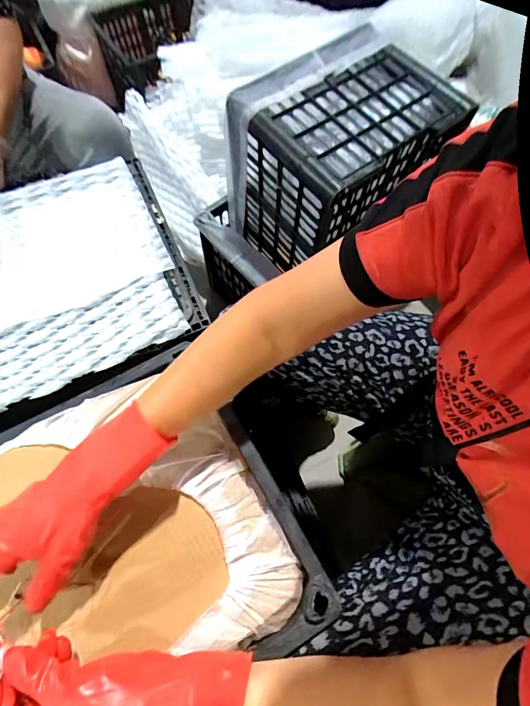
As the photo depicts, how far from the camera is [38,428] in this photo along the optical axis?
410 mm

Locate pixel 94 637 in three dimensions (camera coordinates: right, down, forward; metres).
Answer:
(-0.158, 0.262, 0.339)

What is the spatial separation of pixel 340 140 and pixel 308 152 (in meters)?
0.070

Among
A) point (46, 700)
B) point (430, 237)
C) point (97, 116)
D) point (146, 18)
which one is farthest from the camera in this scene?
point (146, 18)

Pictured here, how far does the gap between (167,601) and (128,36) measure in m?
1.688

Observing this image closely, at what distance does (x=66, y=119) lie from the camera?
76.0 centimetres

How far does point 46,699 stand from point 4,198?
2.336 ft

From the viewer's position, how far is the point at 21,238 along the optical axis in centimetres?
62.0

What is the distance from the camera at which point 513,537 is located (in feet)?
0.920

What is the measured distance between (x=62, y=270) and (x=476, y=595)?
0.692m

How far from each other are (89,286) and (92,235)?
105mm

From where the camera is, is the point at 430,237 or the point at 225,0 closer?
the point at 430,237

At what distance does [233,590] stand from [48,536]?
0.174m

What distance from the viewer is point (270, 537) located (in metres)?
0.373

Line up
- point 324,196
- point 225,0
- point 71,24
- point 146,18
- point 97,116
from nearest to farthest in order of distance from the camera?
point 324,196
point 97,116
point 225,0
point 146,18
point 71,24

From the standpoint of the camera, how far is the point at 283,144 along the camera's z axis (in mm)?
582

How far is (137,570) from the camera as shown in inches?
14.17

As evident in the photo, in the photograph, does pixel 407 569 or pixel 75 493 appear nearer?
pixel 75 493

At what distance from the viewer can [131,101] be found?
1074mm

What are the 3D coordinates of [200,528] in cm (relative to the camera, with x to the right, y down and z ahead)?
(-6.6, 18.0, 37.6)

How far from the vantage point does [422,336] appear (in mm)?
486

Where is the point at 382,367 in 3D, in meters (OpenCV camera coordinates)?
(0.153, 0.018, 0.477)

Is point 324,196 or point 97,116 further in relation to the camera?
point 97,116
